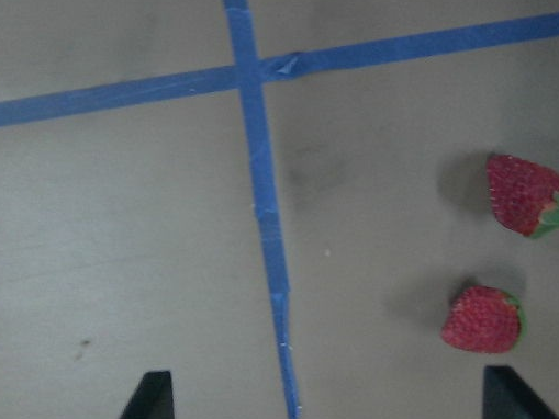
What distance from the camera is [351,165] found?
228 millimetres

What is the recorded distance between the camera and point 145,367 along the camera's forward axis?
24.6cm

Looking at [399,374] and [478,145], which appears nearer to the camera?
[478,145]

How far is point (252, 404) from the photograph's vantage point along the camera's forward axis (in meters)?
0.26

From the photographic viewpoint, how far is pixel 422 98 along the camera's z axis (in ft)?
0.73

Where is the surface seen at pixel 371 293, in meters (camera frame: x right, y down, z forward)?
(0.044, 0.040, 0.245)

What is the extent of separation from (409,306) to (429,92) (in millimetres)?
102

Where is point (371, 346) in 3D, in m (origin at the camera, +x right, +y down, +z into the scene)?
(0.045, 0.067, 0.252)

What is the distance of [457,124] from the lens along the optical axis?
227 millimetres

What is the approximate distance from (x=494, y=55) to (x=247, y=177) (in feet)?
0.40

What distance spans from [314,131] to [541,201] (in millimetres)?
98

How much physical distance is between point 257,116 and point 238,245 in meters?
0.06

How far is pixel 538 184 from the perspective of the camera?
0.21 meters

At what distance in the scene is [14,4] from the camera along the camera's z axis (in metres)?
0.20

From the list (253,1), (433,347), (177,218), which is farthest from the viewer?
(433,347)

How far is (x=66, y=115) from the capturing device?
0.21m

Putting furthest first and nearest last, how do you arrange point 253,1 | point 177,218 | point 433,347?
point 433,347 → point 177,218 → point 253,1

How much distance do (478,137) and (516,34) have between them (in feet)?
0.15

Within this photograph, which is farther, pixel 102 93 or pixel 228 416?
pixel 228 416

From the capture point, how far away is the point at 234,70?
0.21 meters

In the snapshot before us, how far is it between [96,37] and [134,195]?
6.8 centimetres

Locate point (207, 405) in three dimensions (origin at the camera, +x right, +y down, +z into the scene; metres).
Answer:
(-0.036, 0.096, 0.253)

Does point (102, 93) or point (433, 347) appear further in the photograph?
point (433, 347)
